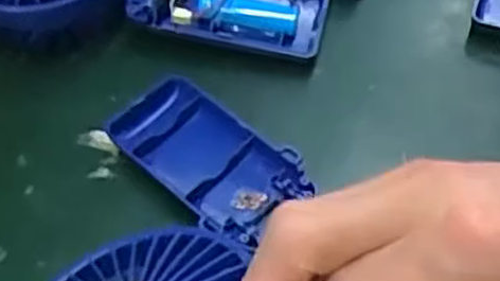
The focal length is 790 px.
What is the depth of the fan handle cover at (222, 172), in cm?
34.6
